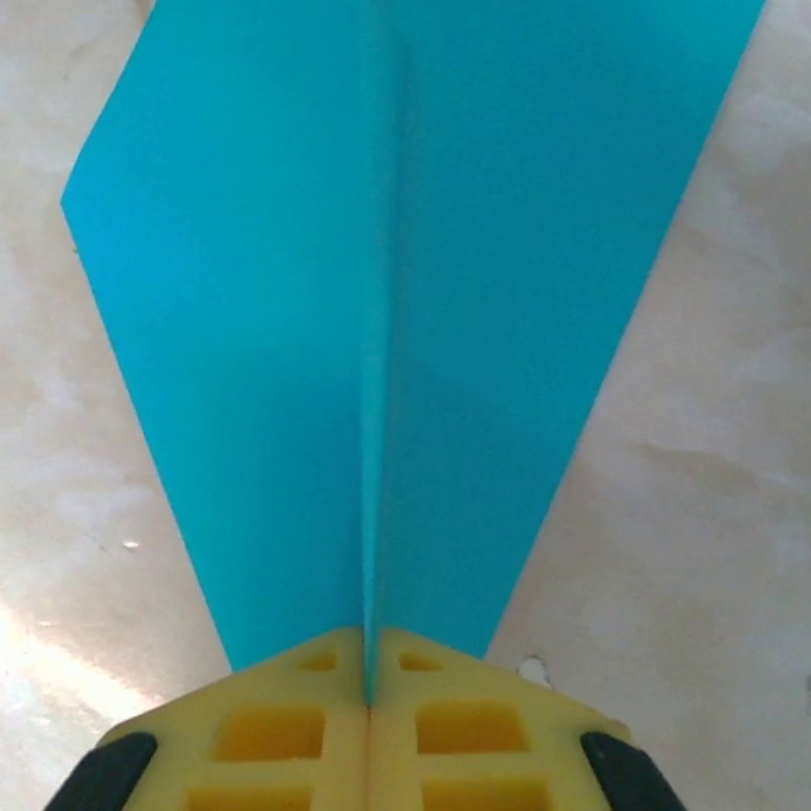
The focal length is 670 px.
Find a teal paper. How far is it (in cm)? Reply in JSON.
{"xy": [369, 227], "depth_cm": 11.5}
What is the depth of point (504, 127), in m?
0.116
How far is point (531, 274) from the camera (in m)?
0.116
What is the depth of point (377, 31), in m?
0.116
